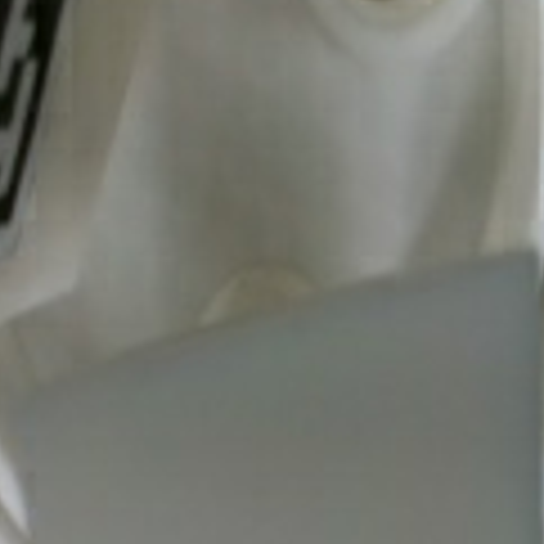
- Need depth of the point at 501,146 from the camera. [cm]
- The depth is 12.3 cm.
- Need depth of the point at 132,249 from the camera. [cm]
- The depth is 13.2 cm.
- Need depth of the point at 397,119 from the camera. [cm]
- The depth is 12.8 cm.
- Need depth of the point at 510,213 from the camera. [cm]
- The depth is 12.2 cm.
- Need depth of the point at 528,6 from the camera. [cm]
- The depth is 11.1 cm.
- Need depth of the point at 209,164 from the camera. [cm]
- The depth is 13.0 cm.
